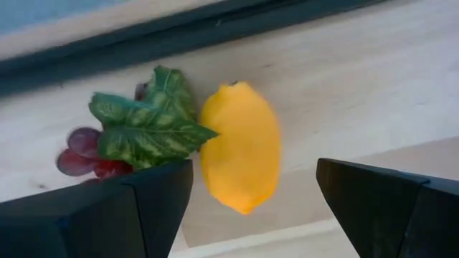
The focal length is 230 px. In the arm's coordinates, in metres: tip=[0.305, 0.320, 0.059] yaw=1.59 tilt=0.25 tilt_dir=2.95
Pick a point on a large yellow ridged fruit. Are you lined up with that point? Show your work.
Large yellow ridged fruit: at (241, 153)
Spot straight below the gripper: (249, 165)
Offset right in the image ≈ -0.004 m
Offset up in the image ≈ 0.006 m
Image right, in the arm's axes = (cos(yaw), sin(yaw)) = (cos(1.59), sin(1.59)) = (-0.019, 1.000)
Image up, in the arm's axes = (-sin(yaw), cos(yaw)) = (-1.000, -0.019)
Move = offset right × image right + offset up × image up = -0.004 × (-0.019, 1.000) + 0.006 × (-1.000, -0.019) = (-0.006, -0.004) m
Target = tip + move = (0.305, 0.320) + (-0.006, -0.004) = (0.299, 0.316) m
Distance to move = √((-0.006)² + (-0.004)²) = 0.007 m
Lined up (within 0.02 m)? 0.007 < 0.02, so yes
